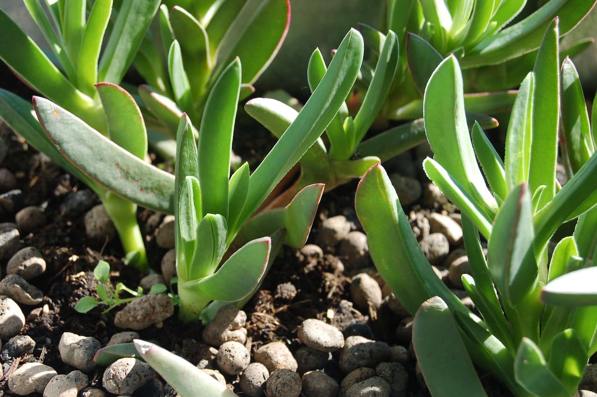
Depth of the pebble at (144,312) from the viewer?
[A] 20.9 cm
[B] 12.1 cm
[A]
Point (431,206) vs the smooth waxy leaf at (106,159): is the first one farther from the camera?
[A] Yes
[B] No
[A]
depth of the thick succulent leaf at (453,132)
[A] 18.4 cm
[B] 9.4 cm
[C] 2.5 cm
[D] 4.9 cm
[A]
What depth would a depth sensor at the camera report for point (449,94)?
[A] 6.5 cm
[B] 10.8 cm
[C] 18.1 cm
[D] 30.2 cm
[C]
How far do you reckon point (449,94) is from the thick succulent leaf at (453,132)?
0.9 cm.
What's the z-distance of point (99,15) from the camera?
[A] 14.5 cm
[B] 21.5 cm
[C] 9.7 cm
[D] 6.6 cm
[B]
